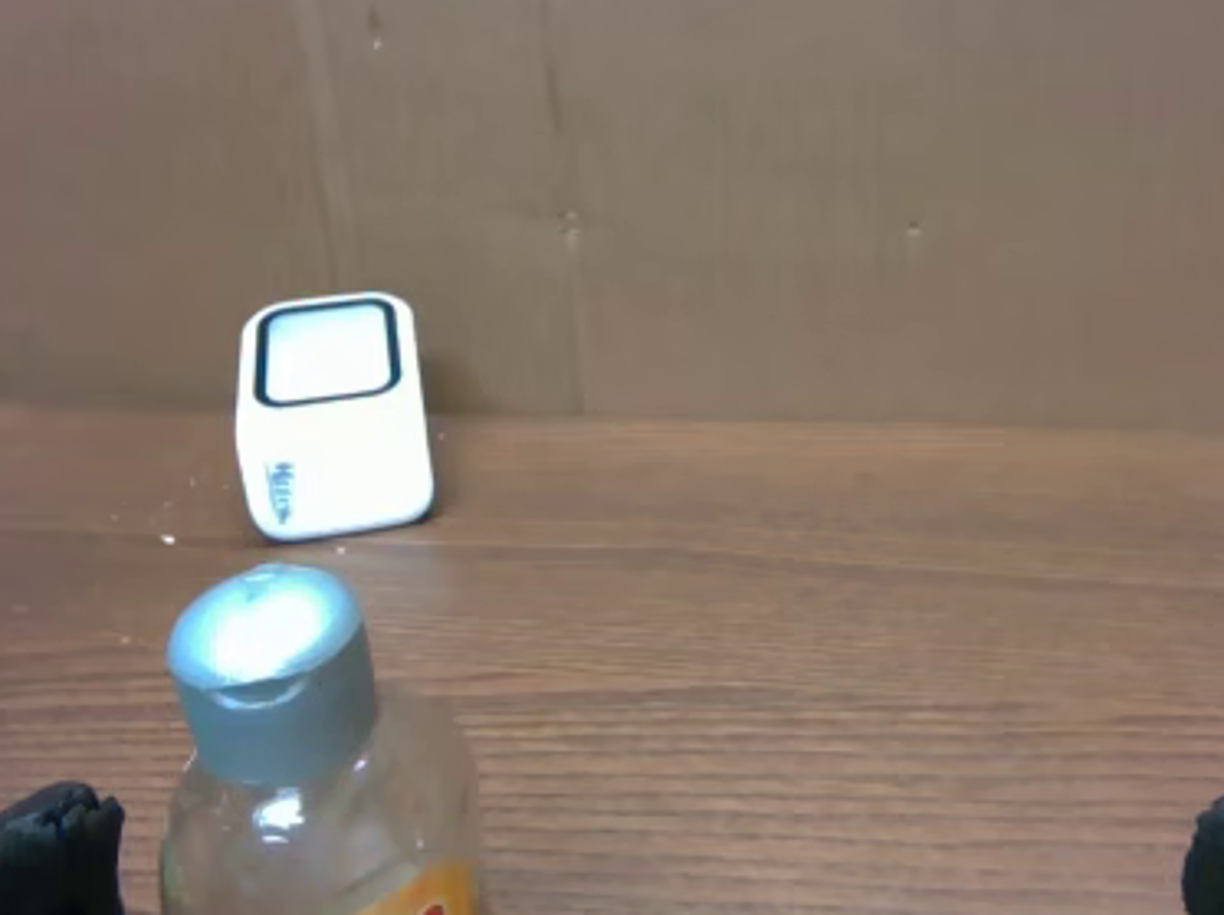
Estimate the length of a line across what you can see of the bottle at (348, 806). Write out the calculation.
True span ≈ 5.3 cm
Endpoints: (172, 806), (474, 806)
Apparent span = 474 − 172 = 302 px
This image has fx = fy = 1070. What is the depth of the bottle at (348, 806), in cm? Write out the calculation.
Distance = focal length × true span / apparent span = 1070 × 5.3 / 302 = 18.8 cm
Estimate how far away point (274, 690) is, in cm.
16.7
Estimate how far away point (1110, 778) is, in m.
0.36
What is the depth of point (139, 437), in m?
0.66
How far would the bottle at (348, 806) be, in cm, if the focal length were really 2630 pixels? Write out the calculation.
Distance = focal length × true span / apparent span = 2630 × 5.3 / 302 = 46.2 cm
